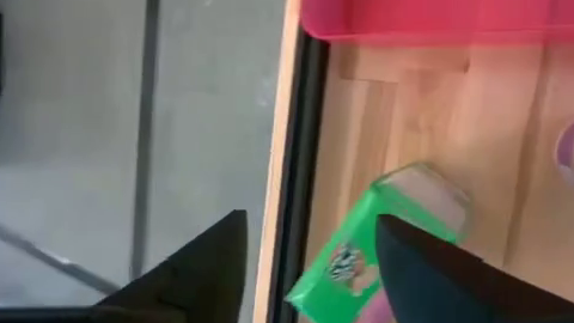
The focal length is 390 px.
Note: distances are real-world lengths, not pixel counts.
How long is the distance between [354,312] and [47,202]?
210.2 centimetres

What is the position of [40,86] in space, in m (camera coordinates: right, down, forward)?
(-1.209, -0.366, 1.850)

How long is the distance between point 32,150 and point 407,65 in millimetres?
2138

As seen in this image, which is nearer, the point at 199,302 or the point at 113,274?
the point at 199,302

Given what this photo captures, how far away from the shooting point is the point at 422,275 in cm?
7.9

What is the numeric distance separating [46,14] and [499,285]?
2207mm

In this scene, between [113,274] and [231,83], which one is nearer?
[231,83]

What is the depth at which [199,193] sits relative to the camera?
1.391 m

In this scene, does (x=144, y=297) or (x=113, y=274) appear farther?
(x=113, y=274)

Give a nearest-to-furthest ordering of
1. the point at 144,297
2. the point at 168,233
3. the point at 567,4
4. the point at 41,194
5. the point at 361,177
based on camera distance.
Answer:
the point at 144,297
the point at 567,4
the point at 361,177
the point at 168,233
the point at 41,194

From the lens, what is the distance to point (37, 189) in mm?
1905

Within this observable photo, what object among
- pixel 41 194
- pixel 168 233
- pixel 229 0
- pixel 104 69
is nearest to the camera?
pixel 229 0

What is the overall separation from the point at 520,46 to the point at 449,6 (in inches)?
1.96

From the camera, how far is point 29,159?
1925 mm

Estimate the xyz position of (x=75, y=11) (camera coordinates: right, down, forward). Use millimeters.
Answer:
(-939, -667, 1684)

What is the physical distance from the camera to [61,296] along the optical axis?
6.091 feet

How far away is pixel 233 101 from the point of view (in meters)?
1.294

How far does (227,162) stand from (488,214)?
112.1 cm

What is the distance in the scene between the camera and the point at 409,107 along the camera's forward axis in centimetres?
26.6

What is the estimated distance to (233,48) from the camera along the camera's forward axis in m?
1.282

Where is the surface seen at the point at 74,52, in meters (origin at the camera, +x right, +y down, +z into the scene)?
(-0.953, -0.491, 1.700)

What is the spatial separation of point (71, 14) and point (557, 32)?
1.949 meters

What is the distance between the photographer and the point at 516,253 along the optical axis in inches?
9.52
